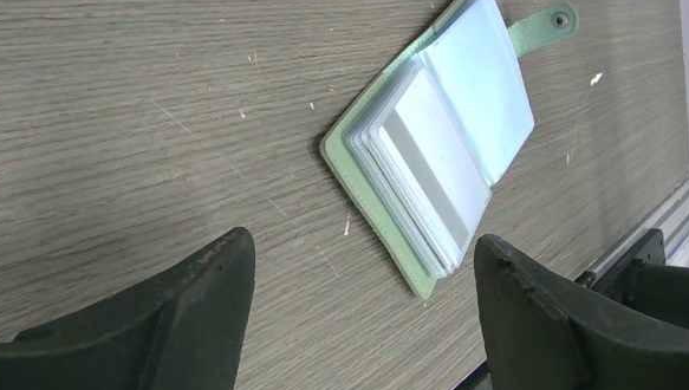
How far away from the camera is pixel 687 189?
24.25 inches

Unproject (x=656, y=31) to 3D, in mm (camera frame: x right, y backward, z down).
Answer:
(341, -532, -179)

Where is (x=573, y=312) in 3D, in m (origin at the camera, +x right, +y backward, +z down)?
(0.038, -0.083, 0.020)

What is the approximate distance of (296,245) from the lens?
0.217 metres

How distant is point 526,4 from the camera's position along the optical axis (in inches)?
13.47

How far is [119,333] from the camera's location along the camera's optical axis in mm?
77

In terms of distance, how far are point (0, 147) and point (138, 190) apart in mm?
40

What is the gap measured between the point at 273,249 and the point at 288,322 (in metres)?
0.032

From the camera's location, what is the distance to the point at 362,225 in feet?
0.795

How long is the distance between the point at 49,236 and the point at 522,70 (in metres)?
0.296

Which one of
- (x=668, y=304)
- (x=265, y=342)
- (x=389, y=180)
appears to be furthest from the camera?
(x=668, y=304)

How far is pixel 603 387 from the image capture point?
66mm

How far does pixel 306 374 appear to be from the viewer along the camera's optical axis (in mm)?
222

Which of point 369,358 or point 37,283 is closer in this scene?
point 37,283

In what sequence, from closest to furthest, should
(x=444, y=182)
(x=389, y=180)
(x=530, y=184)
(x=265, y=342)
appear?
(x=265, y=342), (x=389, y=180), (x=444, y=182), (x=530, y=184)

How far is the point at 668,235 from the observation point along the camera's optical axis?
564 millimetres

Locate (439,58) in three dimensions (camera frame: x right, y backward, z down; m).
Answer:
(0.050, -0.262, -0.071)

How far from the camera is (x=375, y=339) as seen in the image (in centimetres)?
24.9

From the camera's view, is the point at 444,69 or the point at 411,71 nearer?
the point at 411,71

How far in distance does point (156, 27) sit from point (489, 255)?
0.133 m

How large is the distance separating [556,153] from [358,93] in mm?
204

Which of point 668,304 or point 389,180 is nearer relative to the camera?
point 389,180

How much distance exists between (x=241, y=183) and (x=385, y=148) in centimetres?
6.7
